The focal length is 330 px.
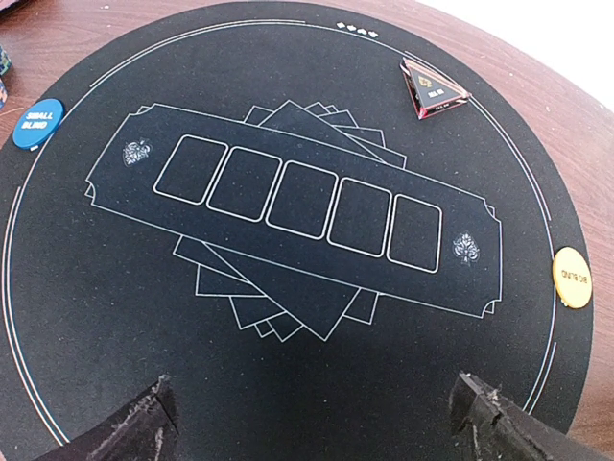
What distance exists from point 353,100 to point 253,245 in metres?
0.135

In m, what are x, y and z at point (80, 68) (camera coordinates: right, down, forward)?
(-0.204, -0.141, 0.213)

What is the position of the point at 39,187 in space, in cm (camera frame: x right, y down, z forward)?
(-18.2, -2.7, 16.4)

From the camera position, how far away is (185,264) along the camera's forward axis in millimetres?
162

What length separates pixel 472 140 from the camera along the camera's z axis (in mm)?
234

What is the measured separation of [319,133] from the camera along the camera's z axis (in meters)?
0.211

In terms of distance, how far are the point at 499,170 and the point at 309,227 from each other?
0.533 ft

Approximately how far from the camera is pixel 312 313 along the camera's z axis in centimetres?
16.2

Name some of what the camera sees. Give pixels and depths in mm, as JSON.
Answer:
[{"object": "red-triangle marker", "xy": [433, 87], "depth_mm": 243}, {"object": "black mat", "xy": [114, 318], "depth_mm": 144}, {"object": "orange button", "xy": [572, 277], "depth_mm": 192}]

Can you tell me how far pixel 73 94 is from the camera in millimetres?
200

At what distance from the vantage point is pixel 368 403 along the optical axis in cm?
14.6

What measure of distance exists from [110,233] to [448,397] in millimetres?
210

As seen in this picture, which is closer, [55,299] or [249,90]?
[55,299]

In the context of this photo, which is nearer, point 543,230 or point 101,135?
point 101,135

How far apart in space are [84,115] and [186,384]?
20.1 cm

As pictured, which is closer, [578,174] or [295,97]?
[295,97]

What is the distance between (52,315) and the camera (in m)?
0.136

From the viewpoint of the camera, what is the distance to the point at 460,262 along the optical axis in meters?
0.186
